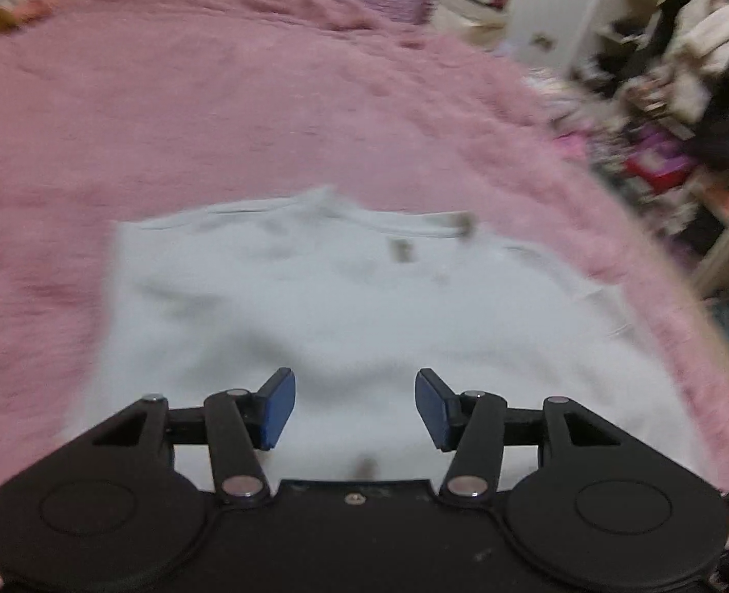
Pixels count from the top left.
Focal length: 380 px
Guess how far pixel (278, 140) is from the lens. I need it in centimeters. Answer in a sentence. Pixel (278, 140) has a depth from the camera of 39.0 cm.
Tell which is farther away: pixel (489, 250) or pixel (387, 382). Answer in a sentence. Between pixel (489, 250) and pixel (387, 382), the greater distance from the camera belongs to pixel (489, 250).
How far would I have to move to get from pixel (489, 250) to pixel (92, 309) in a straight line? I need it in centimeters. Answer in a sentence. The 3D distance between pixel (489, 250) and pixel (92, 309) comes to 33.8 cm.
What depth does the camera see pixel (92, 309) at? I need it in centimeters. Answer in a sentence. By my estimate, pixel (92, 309) is 20.1 cm from the camera.
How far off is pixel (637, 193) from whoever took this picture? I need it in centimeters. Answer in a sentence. Looking through the camera, pixel (637, 193) is about 167.4 cm away.
